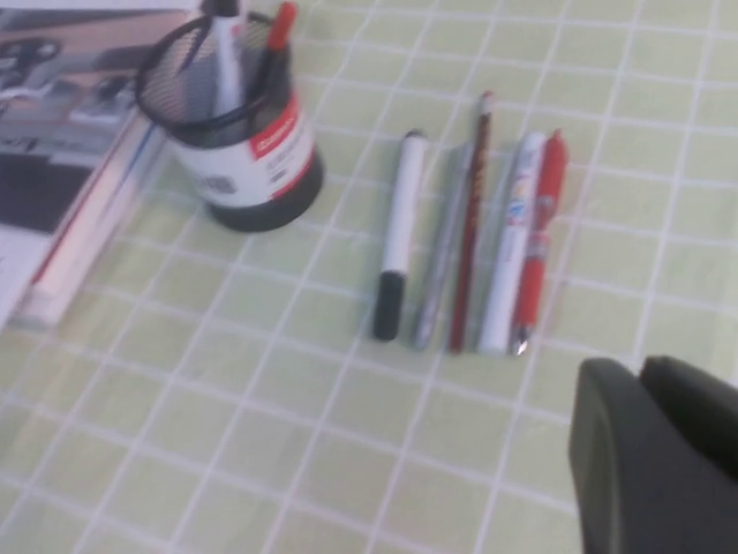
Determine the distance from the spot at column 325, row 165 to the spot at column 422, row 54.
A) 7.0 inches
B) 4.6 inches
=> B
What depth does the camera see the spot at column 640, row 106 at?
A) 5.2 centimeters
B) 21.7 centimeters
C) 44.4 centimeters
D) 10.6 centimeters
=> C
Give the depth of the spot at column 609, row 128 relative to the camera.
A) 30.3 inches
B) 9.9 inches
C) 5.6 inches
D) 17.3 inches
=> D
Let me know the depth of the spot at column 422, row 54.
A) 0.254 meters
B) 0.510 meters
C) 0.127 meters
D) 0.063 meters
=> B
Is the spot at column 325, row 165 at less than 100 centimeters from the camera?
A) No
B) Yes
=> B
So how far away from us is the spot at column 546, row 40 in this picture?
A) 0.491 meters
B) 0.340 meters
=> A
